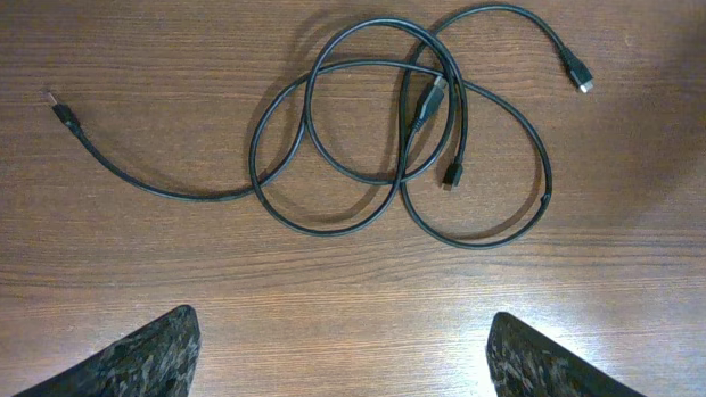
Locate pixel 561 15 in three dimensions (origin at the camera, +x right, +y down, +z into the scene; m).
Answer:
(0.204, -0.179, 0.358)

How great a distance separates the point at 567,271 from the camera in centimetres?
36.1

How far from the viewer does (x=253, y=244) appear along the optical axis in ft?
1.100

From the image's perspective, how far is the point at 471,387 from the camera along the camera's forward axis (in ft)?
1.165

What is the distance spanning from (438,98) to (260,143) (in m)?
0.168

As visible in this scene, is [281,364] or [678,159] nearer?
[281,364]

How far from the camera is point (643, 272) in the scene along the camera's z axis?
1.209ft

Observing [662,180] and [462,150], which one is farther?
[662,180]

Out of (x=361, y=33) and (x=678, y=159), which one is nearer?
(x=361, y=33)

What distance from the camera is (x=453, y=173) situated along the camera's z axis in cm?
34.3

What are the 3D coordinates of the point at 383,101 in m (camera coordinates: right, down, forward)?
(0.028, -0.090, 0.344)

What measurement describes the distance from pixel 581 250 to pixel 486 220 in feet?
0.336

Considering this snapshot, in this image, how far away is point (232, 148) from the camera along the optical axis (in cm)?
33.3

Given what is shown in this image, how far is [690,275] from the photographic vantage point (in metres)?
0.373

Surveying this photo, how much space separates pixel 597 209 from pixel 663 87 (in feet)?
0.465

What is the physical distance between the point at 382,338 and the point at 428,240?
10.2 cm

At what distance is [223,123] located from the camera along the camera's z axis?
0.332 m

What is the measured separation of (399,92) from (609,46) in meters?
0.218

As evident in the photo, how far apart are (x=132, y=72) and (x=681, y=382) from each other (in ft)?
2.003

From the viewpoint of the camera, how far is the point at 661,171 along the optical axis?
1.208 ft

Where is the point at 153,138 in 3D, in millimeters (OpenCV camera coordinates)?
(-178, -54, 327)
